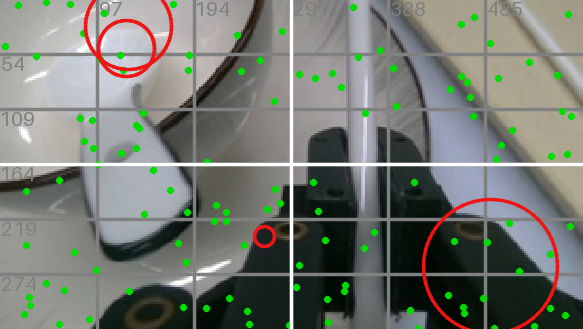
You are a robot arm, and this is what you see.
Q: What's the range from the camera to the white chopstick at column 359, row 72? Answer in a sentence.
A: It's roughly 10.7 centimetres from the lens.
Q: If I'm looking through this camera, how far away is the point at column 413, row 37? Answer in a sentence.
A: I'd say 18.4 centimetres.
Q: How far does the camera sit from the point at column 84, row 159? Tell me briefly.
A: Roughly 8.3 centimetres from the viewpoint.
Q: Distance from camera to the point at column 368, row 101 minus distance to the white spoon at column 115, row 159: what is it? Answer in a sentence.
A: The gap is 2.3 centimetres.
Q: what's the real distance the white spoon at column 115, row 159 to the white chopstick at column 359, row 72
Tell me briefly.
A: Looks like 6.2 centimetres.
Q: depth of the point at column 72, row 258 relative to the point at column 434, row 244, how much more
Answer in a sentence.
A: The gap is 8.3 centimetres.
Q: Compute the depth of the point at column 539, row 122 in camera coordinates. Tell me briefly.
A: Around 16.0 centimetres.
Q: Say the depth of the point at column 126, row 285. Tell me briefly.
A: Roughly 15.0 centimetres from the viewpoint.
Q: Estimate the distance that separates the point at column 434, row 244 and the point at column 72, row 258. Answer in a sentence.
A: They're about 13.4 centimetres apart.
